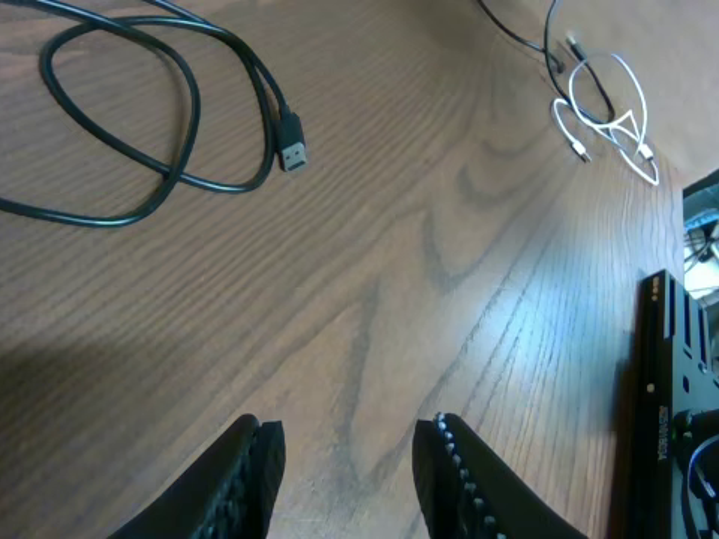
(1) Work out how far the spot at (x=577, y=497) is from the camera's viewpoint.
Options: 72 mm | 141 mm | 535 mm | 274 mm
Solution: 274 mm
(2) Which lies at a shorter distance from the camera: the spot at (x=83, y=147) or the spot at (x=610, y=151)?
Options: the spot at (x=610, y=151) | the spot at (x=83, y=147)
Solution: the spot at (x=83, y=147)
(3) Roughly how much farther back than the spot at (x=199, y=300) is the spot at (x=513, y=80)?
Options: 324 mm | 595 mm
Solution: 324 mm
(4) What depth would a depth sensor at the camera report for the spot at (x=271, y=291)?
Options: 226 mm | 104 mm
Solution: 226 mm
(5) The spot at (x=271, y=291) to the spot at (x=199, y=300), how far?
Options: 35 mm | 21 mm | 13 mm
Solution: 35 mm
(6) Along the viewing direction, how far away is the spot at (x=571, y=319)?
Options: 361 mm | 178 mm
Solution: 361 mm
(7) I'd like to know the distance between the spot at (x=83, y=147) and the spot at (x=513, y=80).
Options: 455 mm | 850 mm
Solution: 455 mm
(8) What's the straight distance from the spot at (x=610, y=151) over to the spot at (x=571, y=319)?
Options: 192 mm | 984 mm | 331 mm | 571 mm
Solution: 331 mm
